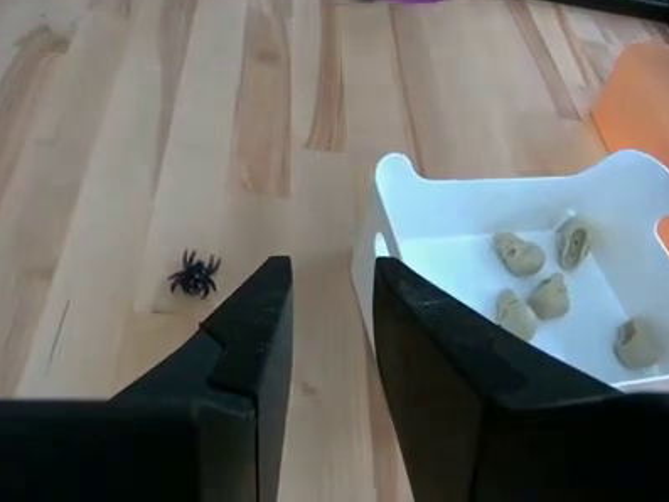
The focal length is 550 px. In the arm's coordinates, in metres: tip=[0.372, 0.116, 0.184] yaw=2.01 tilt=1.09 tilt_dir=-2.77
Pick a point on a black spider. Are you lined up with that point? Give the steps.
Black spider: pixel (196, 275)
Going straight down, the gripper lands: below the picture
Offset right in the picture ~ -0.043 m
Offset up in the picture ~ 0.120 m
Picture right, in the arm's axes = (cos(yaw), sin(yaw)) = (cos(2.01), sin(2.01)) = (-0.425, 0.905)
Picture up, in the arm's axes = (-sin(yaw), cos(yaw)) = (-0.905, -0.425)
Move = offset right * picture right + offset up * picture up = -0.043 * (-0.425, 0.905) + 0.120 * (-0.905, -0.425) = (-0.090, -0.090) m
Target = tip + move = (0.372, 0.116) + (-0.090, -0.090) = (0.282, 0.026) m
Distance to move = sqrt((-0.090)**2 + (-0.090)**2) = 0.127 m
Lined up (within 0.02 m)? 0.127 >= 0.02, so no
